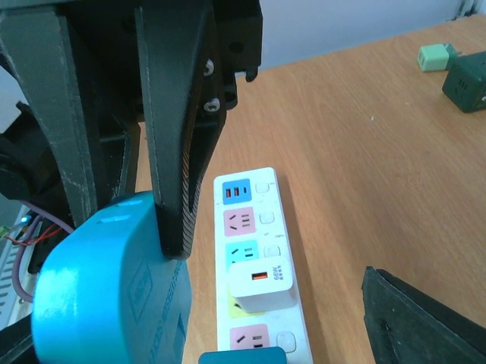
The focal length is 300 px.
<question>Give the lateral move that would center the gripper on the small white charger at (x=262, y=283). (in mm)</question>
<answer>Right by 15 mm</answer>
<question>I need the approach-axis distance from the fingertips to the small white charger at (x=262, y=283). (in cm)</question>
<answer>10.3 cm</answer>
